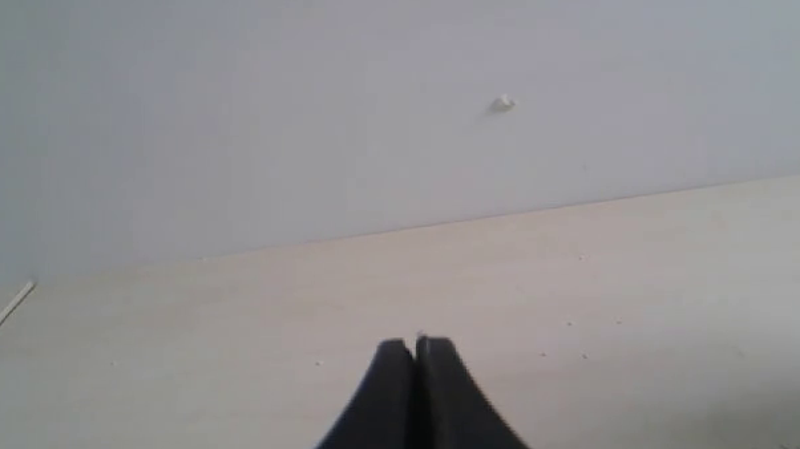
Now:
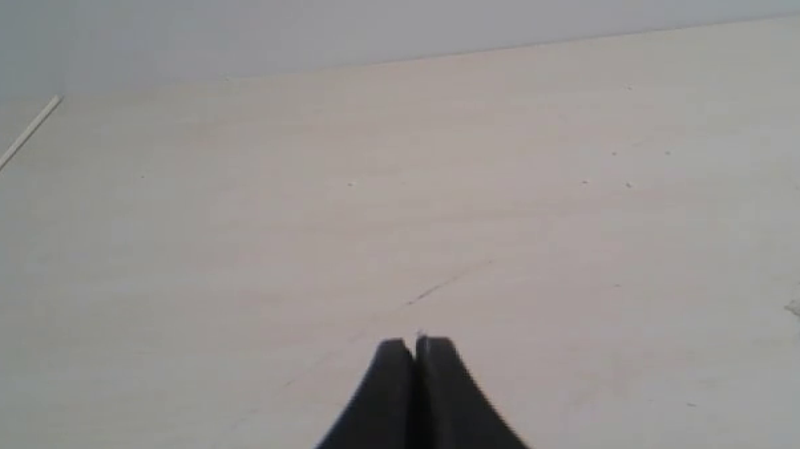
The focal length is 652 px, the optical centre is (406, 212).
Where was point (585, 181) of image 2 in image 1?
[543, 354]
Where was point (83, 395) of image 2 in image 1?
out of view
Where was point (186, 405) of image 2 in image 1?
out of view
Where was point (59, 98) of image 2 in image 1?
[32, 285]
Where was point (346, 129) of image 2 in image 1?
[314, 307]
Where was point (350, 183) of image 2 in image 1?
[317, 364]
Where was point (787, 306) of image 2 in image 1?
out of view
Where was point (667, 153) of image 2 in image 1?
[617, 323]
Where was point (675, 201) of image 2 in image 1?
[628, 372]
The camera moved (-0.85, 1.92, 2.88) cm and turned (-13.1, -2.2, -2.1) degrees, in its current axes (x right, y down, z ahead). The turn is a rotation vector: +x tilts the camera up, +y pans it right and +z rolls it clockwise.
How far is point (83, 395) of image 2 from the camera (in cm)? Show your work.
Same point in image 1: out of view, so can't triangulate
Depth by eye ≈ 35.9 cm
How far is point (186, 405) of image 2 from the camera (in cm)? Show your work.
Same point in image 1: out of view, so can't triangulate
Depth by eye ≈ 34.5 cm
